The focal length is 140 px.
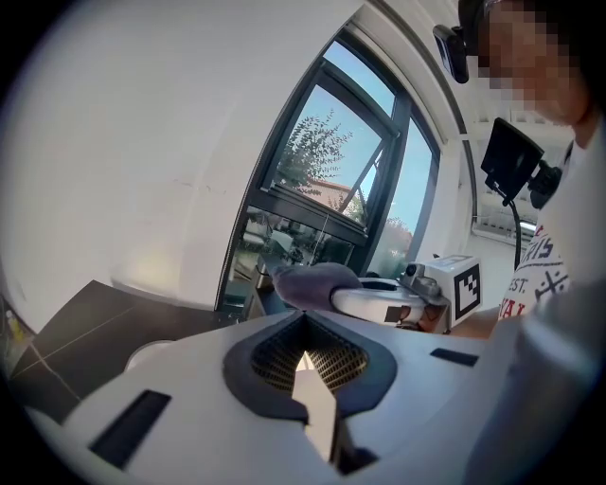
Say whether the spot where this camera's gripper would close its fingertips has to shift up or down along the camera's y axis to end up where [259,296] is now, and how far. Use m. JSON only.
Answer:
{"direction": "down", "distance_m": 0.043}

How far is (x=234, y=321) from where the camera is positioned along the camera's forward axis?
293 millimetres

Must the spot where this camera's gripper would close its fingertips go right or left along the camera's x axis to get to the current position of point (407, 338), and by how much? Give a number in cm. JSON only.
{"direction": "right", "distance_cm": 4.8}

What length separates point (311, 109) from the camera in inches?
23.32

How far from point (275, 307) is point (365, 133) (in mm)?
1091

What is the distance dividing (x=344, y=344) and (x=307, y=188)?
0.71m

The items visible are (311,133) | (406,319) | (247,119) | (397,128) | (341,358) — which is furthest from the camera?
(397,128)

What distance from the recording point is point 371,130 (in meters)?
0.79

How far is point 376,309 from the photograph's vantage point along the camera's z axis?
13.2cm

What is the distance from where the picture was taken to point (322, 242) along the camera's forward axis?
0.91 m

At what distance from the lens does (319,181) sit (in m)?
0.72

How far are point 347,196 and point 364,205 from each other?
151 millimetres

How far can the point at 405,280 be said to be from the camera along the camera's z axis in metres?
0.18

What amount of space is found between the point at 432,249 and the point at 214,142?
5.886 feet

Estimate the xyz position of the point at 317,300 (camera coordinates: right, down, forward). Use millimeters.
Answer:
(16, 66, 153)

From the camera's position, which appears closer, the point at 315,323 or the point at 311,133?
the point at 315,323

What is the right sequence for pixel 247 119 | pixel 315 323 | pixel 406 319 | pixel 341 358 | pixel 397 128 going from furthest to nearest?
pixel 397 128 → pixel 247 119 → pixel 406 319 → pixel 315 323 → pixel 341 358

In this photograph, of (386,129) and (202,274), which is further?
(386,129)

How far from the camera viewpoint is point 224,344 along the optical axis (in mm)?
59

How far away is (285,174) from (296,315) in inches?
25.70

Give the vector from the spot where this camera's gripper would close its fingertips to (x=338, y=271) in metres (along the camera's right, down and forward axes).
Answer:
(0.034, -0.018, 0.057)

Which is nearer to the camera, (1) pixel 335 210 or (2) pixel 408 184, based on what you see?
(1) pixel 335 210

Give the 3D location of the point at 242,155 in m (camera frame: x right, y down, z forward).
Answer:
(-0.129, -0.185, 0.266)

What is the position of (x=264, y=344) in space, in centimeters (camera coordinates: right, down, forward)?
(-2.0, 5.4, 6.5)

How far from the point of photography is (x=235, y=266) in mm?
750

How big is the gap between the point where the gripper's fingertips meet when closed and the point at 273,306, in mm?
141

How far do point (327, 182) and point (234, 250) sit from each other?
0.57m
